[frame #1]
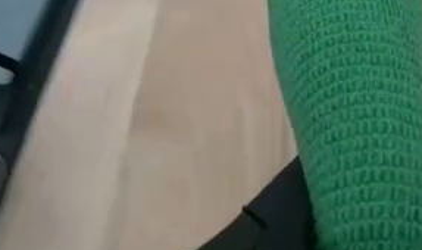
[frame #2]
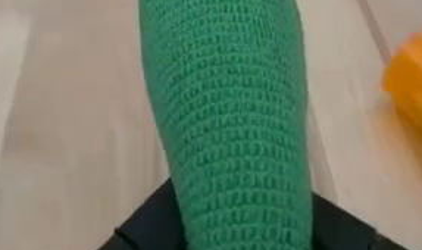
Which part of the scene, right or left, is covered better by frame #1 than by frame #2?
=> left
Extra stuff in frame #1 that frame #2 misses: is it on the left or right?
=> left
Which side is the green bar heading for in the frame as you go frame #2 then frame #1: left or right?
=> right
